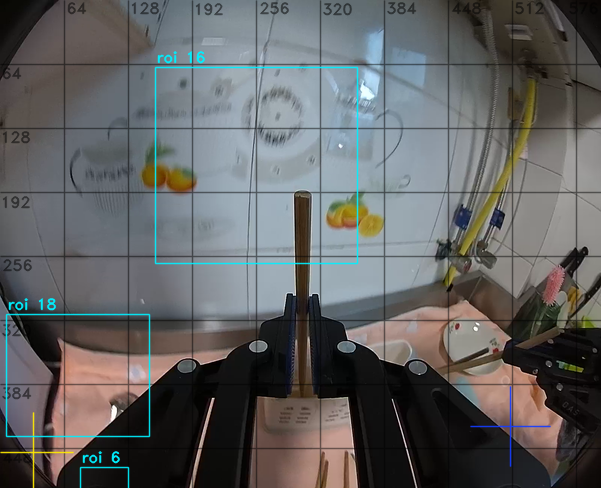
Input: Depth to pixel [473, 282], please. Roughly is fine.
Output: 523 mm
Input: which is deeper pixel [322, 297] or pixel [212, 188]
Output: Pixel [322, 297]
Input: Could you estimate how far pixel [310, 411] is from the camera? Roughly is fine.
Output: 218 mm
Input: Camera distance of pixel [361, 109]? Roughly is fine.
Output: 244 mm
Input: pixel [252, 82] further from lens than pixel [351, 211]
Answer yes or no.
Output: No
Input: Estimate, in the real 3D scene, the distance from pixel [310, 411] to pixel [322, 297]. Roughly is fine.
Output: 187 mm
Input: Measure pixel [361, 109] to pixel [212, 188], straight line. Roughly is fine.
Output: 200 mm
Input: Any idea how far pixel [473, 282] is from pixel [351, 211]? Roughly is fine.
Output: 498 mm
